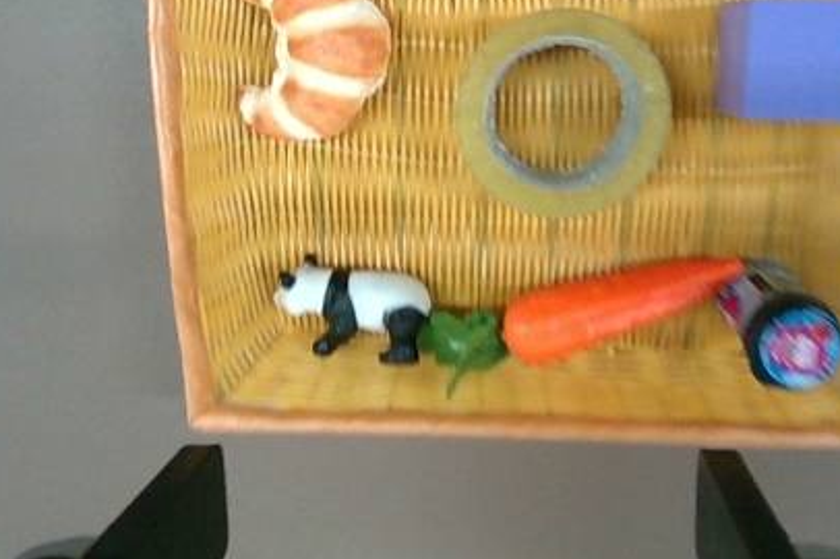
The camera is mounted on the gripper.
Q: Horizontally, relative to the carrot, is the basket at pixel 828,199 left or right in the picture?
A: right
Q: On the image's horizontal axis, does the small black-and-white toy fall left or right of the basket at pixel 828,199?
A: left
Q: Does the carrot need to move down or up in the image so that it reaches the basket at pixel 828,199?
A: up
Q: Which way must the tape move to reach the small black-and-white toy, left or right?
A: left
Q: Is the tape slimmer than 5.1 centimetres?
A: no
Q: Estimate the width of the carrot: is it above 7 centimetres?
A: no
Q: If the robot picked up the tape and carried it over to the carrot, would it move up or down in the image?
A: down
